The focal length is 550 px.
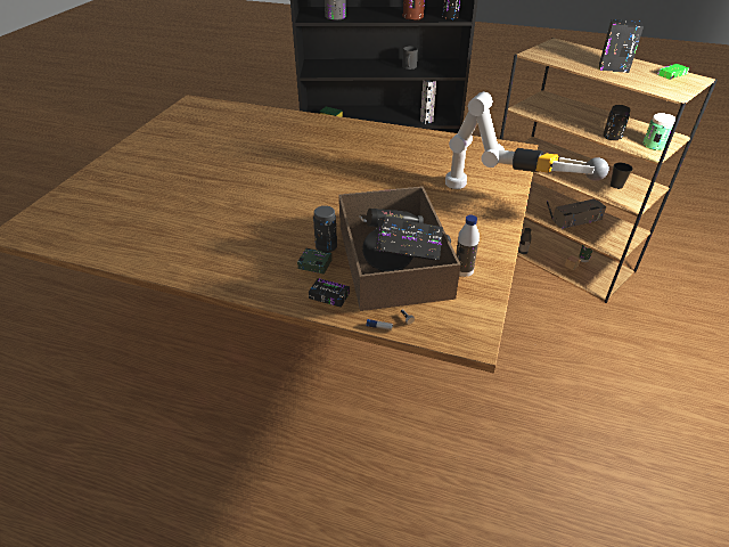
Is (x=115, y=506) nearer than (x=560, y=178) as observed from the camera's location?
Yes

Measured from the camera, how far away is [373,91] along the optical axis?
8.778 feet

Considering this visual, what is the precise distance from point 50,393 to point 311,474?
101.5 centimetres

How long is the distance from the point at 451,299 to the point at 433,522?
2.247 feet

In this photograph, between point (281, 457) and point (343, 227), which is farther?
point (281, 457)

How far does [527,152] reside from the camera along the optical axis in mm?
1660

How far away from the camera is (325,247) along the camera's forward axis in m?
1.598

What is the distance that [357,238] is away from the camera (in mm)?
1664

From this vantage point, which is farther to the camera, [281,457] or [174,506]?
[281,457]

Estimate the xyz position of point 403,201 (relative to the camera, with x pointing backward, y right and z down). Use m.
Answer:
(-1.685, 0.121, -0.223)

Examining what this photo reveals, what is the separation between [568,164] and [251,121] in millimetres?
1317

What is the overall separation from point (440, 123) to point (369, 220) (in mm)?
1235

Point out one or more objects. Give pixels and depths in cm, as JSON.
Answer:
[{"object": "jar", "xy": [325, 228], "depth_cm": 155.2}, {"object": "box", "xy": [314, 261], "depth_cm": 154.3}, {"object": "bottle", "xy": [467, 246], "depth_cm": 146.5}]

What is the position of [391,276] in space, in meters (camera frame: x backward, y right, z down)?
(-1.371, 0.067, 0.007)

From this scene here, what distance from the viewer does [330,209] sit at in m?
1.560

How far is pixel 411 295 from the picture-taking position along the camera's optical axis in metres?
1.428

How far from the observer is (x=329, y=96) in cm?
269.1

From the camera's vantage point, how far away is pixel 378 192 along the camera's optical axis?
5.406ft
